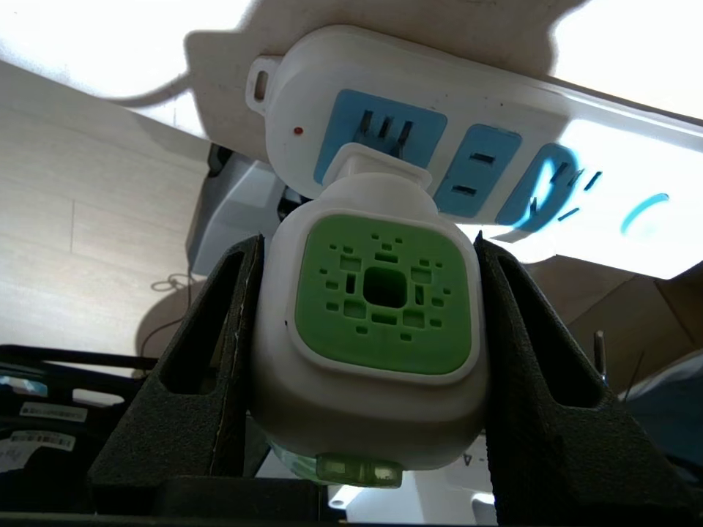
Question: does the camera sit more than 10 cm from the power strip seen at (621, 176)
Answer: Yes

Question: Tell me the distance from the viewpoint to the spot at (508, 307). (in centimeters) Reply in plain English.
Answer: 9.3 cm.

Question: Checking: how far is the spot at (362, 385) from my camera right now (centimeters)? Reply in plain English.
Answer: 8.3 cm from the camera.

Question: Distance, the spot at (362, 385) to the power strip seen at (621, 176) (centimeters)? Reply in plain English.
Answer: They're about 14.8 cm apart.

Question: Find the distance between the spot at (16, 173) and the camera. (in centimeters) Reply in plain English.
Answer: It's roughly 107.2 cm from the lens.

Question: The spot at (401, 350) is how far from the camera (centimeters)? Reply in plain English.
Answer: Estimated at 8.5 cm.

Question: quick q: the spot at (81, 381) farther from cam than the spot at (404, 135)?
Answer: Yes

